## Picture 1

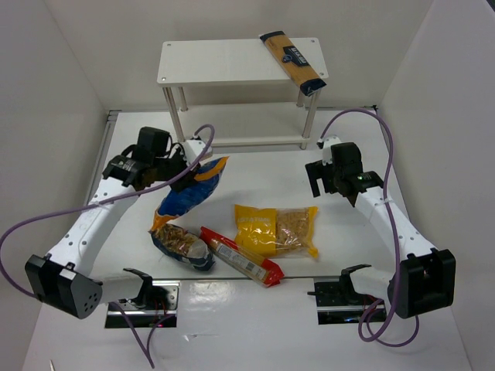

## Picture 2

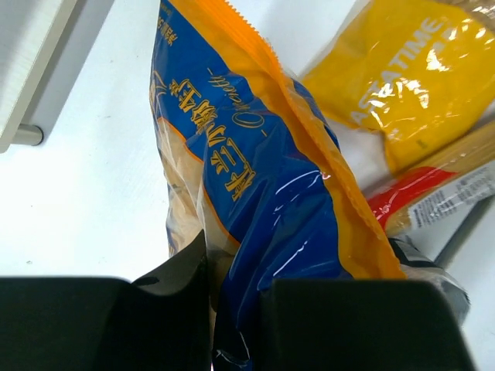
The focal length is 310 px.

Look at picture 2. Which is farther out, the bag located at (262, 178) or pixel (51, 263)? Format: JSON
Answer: {"result": "pixel (51, 263)"}
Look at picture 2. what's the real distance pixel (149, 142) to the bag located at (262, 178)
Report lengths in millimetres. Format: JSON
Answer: {"result_mm": 299}
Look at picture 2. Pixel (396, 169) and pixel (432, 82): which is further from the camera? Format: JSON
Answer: {"result": "pixel (396, 169)"}
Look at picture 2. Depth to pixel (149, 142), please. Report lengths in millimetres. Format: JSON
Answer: {"result_mm": 359}
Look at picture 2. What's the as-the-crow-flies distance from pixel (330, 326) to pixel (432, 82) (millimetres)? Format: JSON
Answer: {"result_mm": 321}
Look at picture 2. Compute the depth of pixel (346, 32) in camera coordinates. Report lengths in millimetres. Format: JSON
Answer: {"result_mm": 316}
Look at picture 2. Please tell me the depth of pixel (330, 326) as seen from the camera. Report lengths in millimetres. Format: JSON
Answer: {"result_mm": 31}
